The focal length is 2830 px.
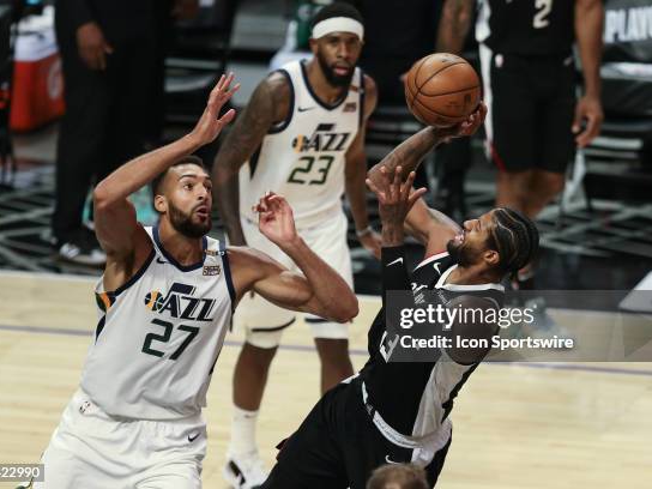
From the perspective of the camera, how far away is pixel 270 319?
41.5 feet

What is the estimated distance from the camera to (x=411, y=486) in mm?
7889

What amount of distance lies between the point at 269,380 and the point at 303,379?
20cm

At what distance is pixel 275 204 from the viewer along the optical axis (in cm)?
989

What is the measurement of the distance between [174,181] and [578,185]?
40.0 ft

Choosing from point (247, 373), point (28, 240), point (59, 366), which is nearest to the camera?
point (247, 373)

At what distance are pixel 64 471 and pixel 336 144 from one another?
383cm

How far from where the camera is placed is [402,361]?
9.74 meters

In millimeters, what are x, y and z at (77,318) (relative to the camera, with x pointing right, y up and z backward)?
(-1468, -435, -16690)

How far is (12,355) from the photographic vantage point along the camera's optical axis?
606 inches

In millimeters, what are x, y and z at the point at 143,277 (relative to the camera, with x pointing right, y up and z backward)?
(-648, -117, -10028)

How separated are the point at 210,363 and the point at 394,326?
786mm

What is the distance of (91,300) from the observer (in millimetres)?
17396

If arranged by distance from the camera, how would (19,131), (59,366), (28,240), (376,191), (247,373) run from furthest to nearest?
(19,131)
(28,240)
(59,366)
(247,373)
(376,191)

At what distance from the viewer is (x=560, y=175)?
16.7 meters

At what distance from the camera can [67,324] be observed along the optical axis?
16464 millimetres

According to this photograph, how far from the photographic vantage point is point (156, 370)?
32.8 feet

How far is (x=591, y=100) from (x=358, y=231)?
352 centimetres

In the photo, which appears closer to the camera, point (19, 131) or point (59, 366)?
point (59, 366)

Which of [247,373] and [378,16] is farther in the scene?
[378,16]

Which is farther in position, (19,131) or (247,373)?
(19,131)

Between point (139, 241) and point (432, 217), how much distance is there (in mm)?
1415

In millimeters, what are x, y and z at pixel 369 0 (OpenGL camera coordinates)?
(330, 1840, -21336)
